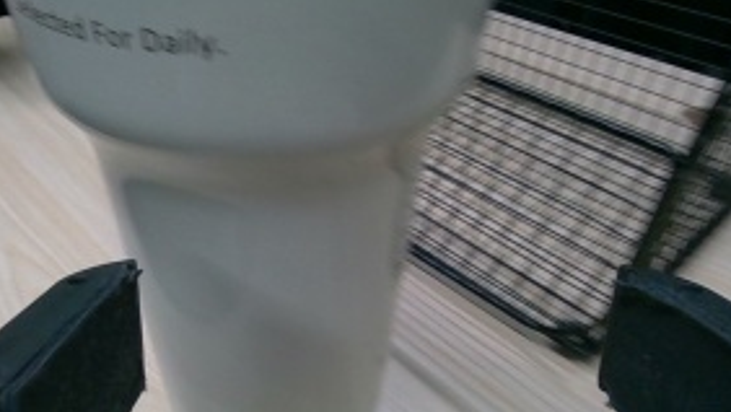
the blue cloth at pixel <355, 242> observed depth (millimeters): Not in view.
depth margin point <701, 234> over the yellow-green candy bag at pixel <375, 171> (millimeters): No yellow-green candy bag in view.
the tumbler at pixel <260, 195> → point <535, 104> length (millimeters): 373
